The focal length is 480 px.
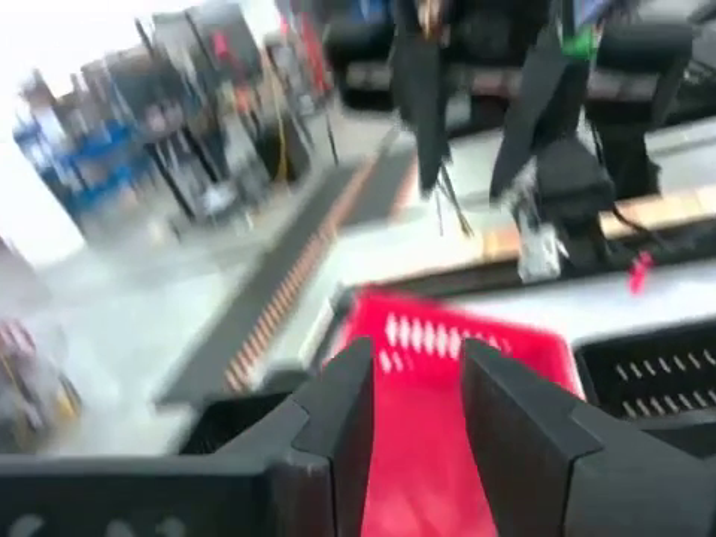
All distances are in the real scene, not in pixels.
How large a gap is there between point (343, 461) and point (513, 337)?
223 millimetres

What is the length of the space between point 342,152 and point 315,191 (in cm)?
73.6

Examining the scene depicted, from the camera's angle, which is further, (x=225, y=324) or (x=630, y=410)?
(x=225, y=324)

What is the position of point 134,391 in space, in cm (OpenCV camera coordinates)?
(-110.7, 61.3, 242.5)

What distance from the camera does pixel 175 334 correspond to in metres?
2.749

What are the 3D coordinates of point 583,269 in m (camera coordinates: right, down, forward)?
(0.290, 0.001, 0.608)

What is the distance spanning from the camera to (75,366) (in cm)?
289.5

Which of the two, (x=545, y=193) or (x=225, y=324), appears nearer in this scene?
(x=545, y=193)

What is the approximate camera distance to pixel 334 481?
2.34 inches

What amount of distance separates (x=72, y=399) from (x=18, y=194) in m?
2.739

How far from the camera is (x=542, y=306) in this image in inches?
23.63

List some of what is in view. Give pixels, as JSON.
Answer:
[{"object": "red basket", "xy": [443, 342]}]

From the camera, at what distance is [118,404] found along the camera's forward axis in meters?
2.384

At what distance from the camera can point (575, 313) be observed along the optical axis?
566 millimetres

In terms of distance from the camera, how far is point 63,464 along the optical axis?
36mm

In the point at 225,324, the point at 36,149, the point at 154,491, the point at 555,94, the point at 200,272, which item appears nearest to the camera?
the point at 154,491

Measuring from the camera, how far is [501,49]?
0.256 m

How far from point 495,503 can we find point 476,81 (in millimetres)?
240
